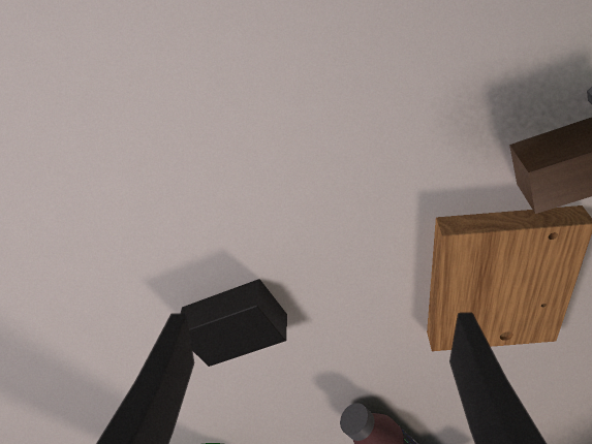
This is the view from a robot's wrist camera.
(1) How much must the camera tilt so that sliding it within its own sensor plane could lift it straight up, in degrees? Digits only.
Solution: 51
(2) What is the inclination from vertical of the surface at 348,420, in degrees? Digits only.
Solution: 0
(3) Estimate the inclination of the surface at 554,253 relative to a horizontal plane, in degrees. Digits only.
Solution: 0
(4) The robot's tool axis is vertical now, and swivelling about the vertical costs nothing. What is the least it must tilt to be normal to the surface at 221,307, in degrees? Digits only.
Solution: 90
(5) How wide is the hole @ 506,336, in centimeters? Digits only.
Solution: 1.1
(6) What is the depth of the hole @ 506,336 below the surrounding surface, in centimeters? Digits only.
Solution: 0.4
